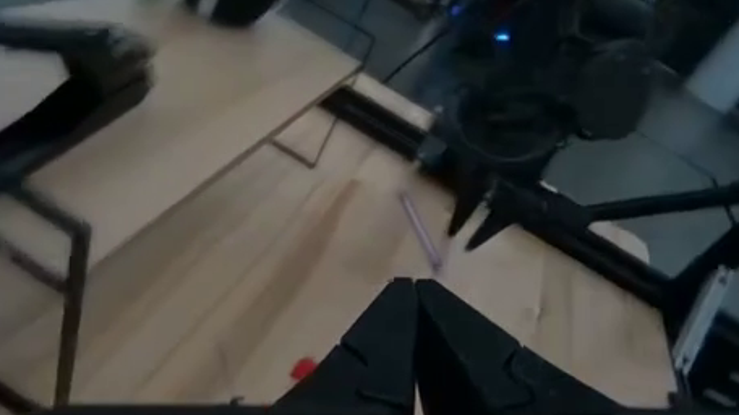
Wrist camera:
**Question:** How far into the scene is the point at (422, 237), counting from the camera (metres)?
**Answer:** 0.654 meters

**Question:** What's farther from the viewpoint: the point at (700, 295) or the point at (119, 44)?
**Answer:** The point at (700, 295)

**Question:** At what distance from the camera does the point at (640, 85) appear (metres)?
**Answer:** 0.417 meters

**Question:** Would you say the point at (593, 18) lies more than 0.19 meters from where the camera is?
**Answer:** Yes

